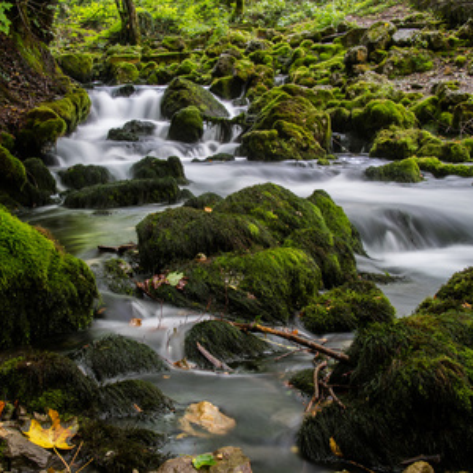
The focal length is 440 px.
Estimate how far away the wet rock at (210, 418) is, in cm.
278.9
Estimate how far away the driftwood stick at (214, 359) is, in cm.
344.2
